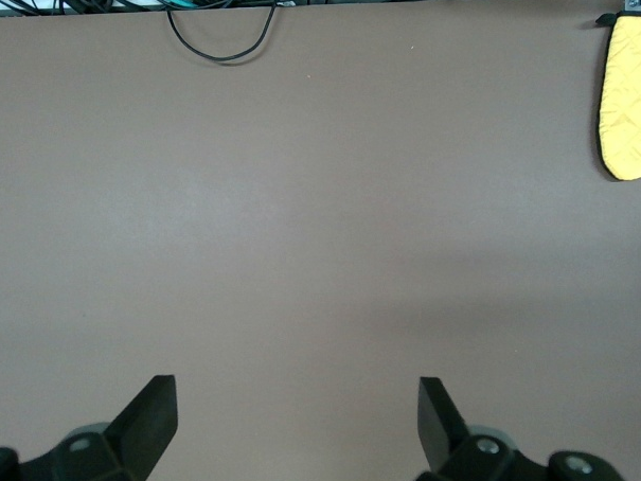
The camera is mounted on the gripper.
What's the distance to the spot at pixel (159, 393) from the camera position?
0.135 m.
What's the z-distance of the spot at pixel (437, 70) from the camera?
0.600 m.
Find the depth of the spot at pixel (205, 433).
0.615 m.
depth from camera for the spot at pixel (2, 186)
0.614 m.
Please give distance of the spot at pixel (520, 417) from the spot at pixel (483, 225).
0.295 m.
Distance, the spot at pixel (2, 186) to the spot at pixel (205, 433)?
0.480 m.
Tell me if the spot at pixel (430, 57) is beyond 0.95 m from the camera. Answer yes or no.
No.
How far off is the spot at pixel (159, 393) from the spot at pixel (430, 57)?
0.603 m.
